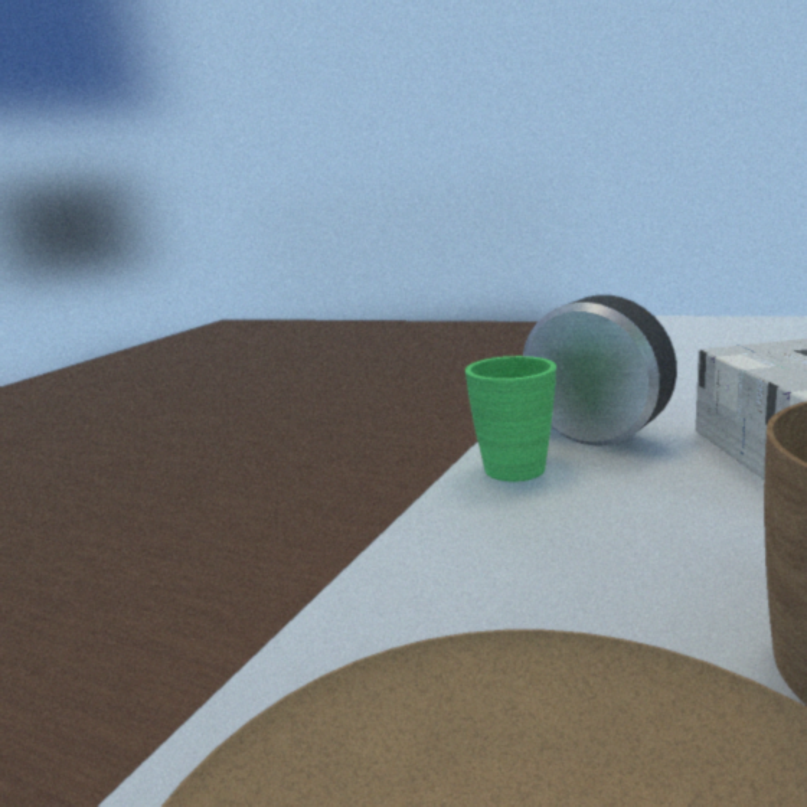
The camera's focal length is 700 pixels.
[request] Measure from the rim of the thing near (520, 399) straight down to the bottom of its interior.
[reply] 0.054 m
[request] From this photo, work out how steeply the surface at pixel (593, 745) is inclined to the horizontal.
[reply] 17°
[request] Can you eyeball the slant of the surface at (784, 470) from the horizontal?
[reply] 89°
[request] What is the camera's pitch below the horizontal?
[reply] 17°
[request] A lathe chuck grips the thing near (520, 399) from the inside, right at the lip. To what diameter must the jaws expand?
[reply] 0.042 m
